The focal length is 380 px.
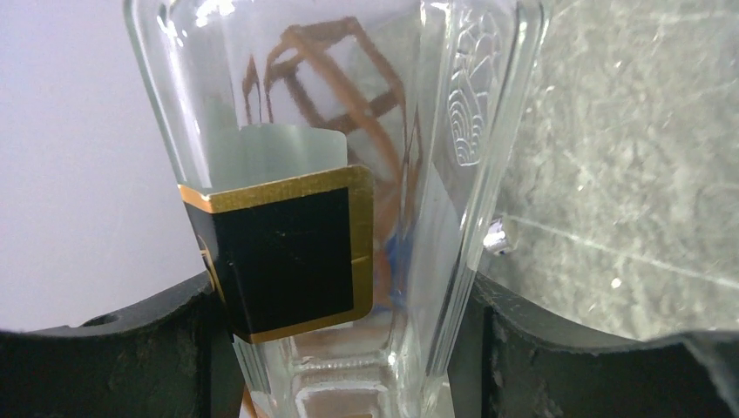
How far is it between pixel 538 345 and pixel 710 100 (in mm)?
383

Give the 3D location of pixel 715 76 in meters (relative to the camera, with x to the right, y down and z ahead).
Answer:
(0.298, -0.116, 0.320)

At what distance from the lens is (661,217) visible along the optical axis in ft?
1.051

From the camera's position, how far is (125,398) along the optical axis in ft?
0.215

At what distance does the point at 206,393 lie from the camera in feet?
0.315

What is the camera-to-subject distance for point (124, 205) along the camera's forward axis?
1.640 feet

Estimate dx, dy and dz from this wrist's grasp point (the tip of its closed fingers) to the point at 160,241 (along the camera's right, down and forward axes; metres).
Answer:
(-0.286, 0.025, 0.376)

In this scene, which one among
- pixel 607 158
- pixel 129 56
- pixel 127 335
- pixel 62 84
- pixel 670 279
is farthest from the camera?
pixel 129 56

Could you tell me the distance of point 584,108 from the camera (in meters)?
0.394

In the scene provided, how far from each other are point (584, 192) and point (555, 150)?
0.059 m

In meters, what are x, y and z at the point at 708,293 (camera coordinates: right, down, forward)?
(0.262, 0.064, 0.287)

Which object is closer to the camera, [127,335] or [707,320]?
[127,335]

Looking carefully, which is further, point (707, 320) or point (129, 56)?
point (129, 56)

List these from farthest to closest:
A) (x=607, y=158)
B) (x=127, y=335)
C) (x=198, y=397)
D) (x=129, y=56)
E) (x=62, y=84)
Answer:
(x=129, y=56), (x=62, y=84), (x=607, y=158), (x=198, y=397), (x=127, y=335)

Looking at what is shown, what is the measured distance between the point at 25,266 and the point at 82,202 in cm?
9.2

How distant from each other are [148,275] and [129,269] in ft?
0.082

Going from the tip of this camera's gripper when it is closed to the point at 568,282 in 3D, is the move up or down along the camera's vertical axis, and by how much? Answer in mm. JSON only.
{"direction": "down", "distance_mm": 51}

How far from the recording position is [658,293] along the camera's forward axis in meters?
0.308

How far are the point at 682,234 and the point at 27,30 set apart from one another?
0.729 meters

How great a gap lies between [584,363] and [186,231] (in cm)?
58.2

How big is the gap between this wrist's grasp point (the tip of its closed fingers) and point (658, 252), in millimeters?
302

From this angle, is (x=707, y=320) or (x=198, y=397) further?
(x=707, y=320)

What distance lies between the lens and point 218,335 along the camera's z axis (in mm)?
102

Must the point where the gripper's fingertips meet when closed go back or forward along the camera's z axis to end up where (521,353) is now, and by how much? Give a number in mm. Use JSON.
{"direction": "back", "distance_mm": 78}

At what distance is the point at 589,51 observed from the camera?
1.332 ft

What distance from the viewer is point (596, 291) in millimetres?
340

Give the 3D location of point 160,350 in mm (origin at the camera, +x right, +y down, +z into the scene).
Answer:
(-42, 28, 75)
